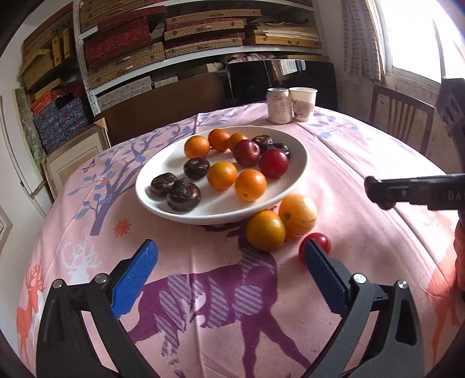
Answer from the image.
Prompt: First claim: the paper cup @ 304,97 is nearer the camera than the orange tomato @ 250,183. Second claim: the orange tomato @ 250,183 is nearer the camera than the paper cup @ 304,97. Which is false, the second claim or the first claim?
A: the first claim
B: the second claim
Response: A: the first claim

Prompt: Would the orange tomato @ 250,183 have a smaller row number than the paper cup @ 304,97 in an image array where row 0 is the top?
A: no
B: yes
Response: A: no

